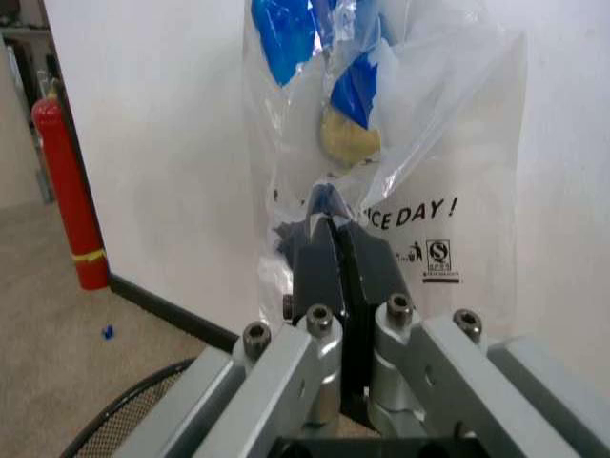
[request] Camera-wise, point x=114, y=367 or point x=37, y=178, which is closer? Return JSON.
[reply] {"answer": "point x=114, y=367"}
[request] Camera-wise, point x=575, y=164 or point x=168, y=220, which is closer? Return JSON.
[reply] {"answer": "point x=575, y=164"}
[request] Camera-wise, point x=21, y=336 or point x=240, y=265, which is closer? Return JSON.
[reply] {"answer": "point x=240, y=265"}
